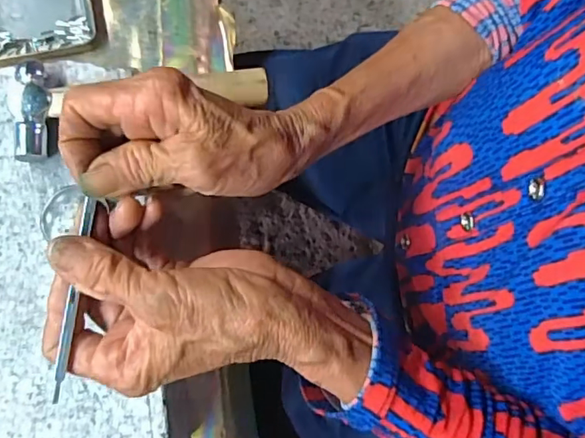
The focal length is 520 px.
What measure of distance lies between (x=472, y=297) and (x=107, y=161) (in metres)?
0.210

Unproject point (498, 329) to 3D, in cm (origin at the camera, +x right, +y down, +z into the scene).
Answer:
(10.8, 5.7, 27.6)

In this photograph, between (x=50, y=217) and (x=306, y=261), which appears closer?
(x=50, y=217)

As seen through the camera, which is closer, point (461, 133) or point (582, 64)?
point (582, 64)

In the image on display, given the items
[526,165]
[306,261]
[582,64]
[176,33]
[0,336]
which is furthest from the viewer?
[306,261]

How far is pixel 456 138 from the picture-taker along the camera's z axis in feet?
1.038

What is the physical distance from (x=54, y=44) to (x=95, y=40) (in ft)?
0.109

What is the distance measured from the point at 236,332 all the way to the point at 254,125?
0.094 m

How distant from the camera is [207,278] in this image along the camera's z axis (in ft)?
0.734

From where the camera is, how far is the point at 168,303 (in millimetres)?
215

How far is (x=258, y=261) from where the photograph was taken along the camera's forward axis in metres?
0.247

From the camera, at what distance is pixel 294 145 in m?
0.255

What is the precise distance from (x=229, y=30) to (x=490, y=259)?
0.303m

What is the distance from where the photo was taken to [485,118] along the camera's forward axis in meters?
0.289

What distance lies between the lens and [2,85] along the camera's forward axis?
32.2 centimetres

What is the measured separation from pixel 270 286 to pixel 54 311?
0.097m

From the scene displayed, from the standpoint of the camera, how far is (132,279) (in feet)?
0.724

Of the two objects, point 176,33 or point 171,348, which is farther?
point 176,33

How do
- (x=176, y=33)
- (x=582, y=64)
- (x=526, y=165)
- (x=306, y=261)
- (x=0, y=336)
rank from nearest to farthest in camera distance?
(x=582, y=64)
(x=526, y=165)
(x=0, y=336)
(x=176, y=33)
(x=306, y=261)

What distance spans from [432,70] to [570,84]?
8.6 centimetres

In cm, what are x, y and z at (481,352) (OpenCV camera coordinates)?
(10.6, 7.4, 29.5)

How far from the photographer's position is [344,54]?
0.493 m

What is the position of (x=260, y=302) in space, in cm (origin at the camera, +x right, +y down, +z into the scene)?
(-1.4, 3.6, 22.5)
